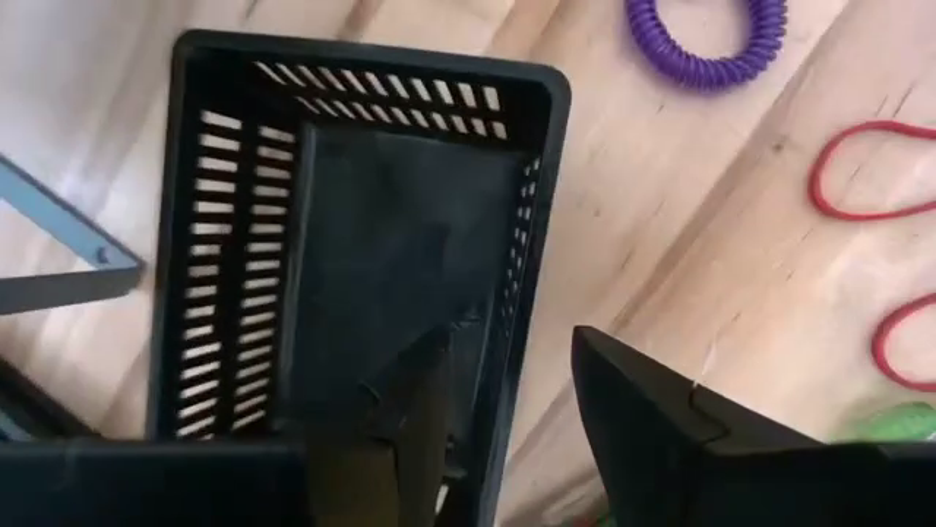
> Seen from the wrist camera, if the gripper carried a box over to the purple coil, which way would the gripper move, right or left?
Right
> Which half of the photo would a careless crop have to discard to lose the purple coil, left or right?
Right
